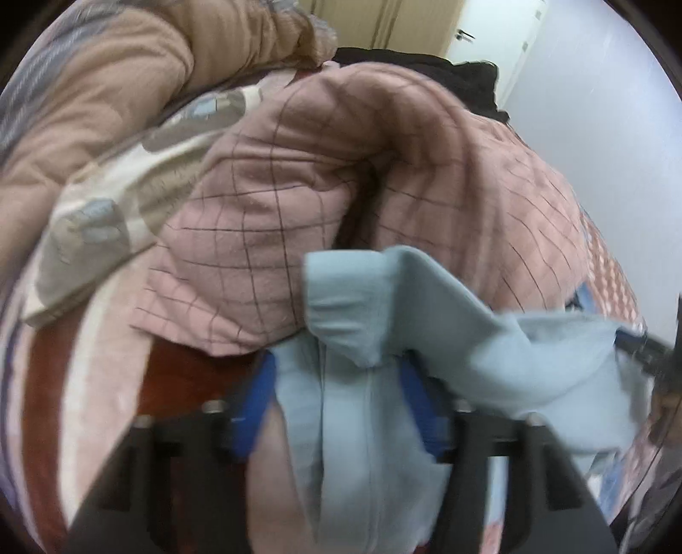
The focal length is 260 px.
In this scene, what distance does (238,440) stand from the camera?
6.5 cm

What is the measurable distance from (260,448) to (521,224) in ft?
0.622

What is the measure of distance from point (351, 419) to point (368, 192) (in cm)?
10.7

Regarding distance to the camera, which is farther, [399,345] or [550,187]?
[550,187]

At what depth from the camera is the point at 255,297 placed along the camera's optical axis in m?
0.110

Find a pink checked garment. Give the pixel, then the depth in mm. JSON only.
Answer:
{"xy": [341, 179], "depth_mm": 100}

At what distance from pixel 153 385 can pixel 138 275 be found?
8.9 centimetres

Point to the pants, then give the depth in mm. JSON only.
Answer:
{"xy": [353, 298], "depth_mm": 90}

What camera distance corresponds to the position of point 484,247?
9.0 cm

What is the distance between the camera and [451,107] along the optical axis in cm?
7.1

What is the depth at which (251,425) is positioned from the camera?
7.6cm

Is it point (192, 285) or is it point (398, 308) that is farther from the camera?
point (192, 285)

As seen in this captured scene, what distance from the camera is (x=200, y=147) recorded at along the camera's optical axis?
176 mm

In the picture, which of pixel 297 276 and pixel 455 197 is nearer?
pixel 455 197

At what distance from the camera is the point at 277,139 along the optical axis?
83 mm

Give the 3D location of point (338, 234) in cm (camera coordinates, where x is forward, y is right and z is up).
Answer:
(11.1, 0.0, 2.3)

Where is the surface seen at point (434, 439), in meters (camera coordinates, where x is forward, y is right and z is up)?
(0.067, 0.029, -0.047)

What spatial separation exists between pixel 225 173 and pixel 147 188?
12.9 centimetres

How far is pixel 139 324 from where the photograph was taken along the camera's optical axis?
0.430 ft
